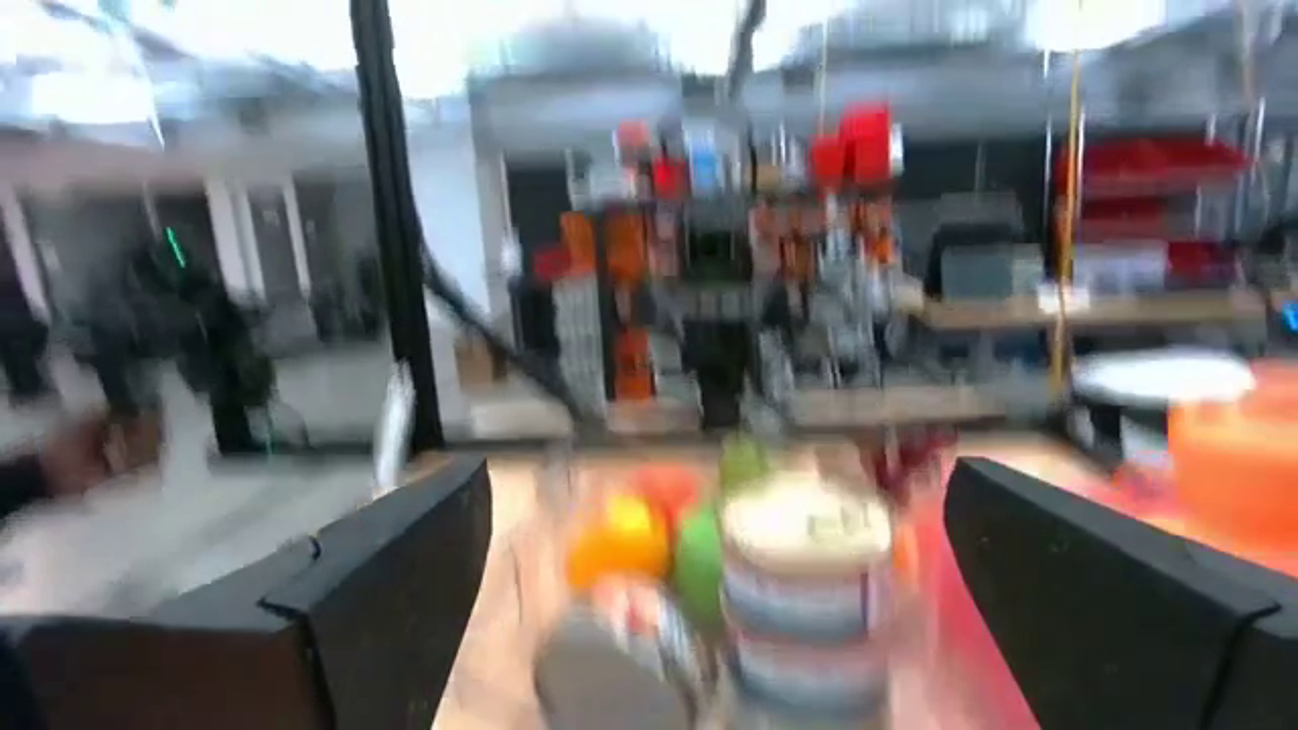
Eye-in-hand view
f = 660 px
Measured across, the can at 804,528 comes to 7 centimetres.
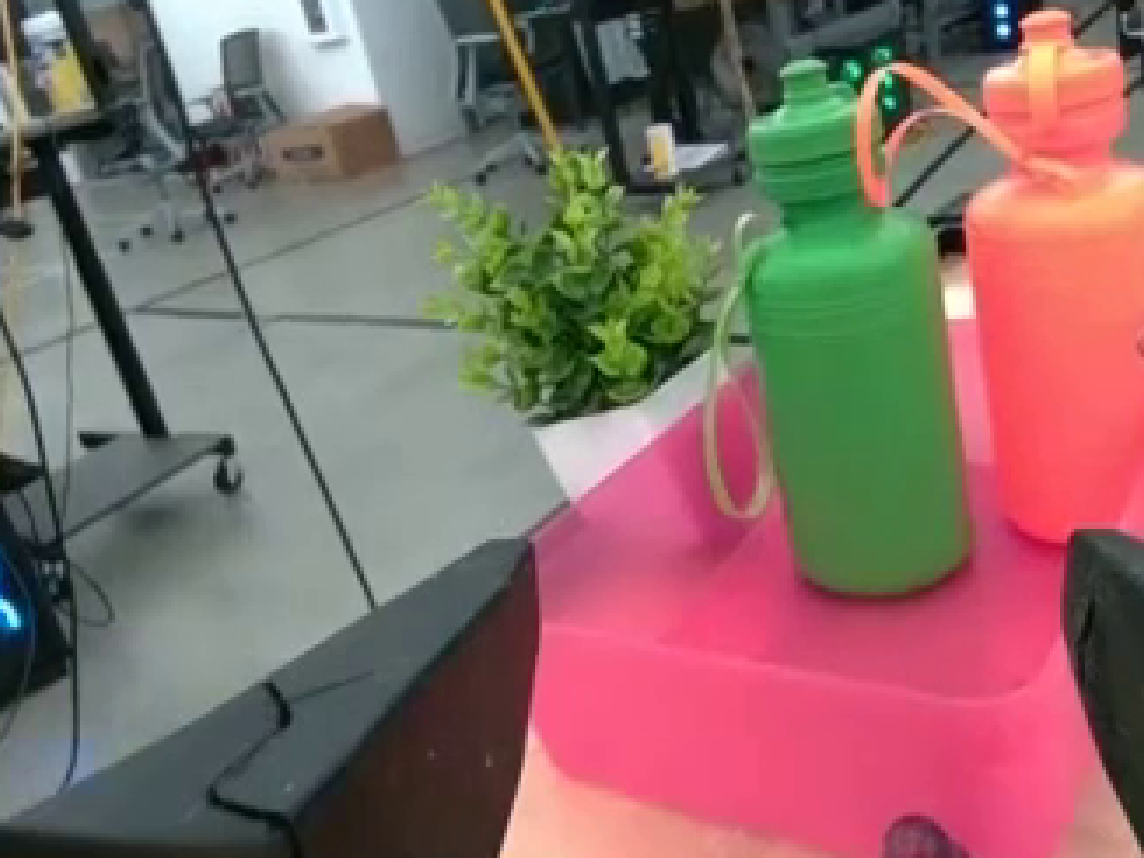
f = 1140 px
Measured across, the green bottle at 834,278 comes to 7 centimetres.
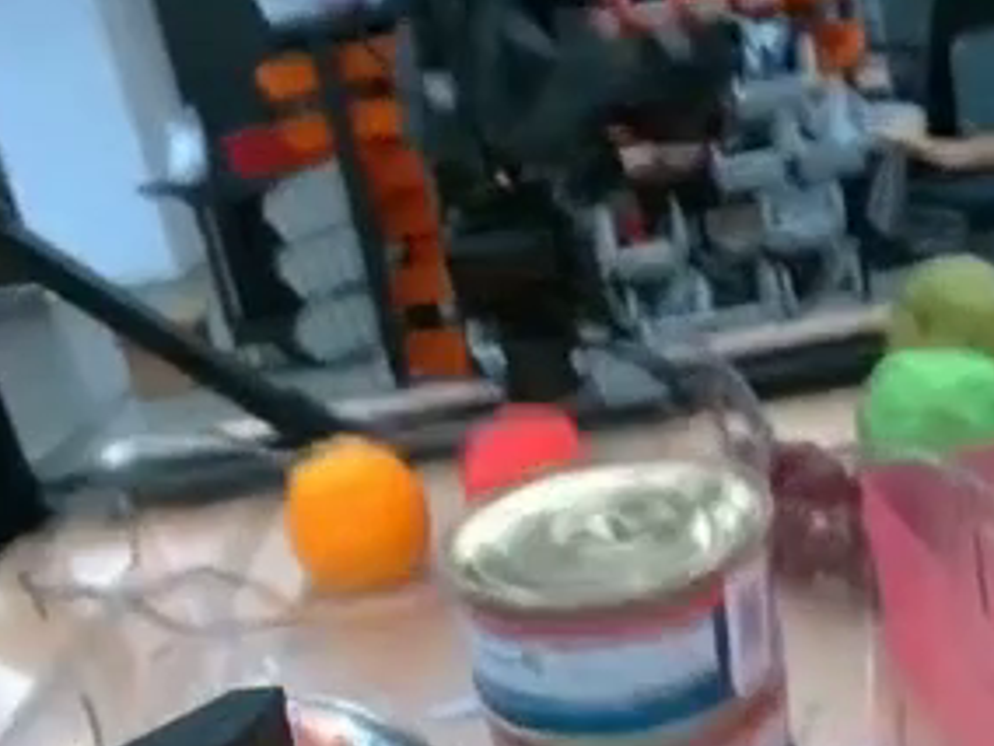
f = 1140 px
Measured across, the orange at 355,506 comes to 7 centimetres.
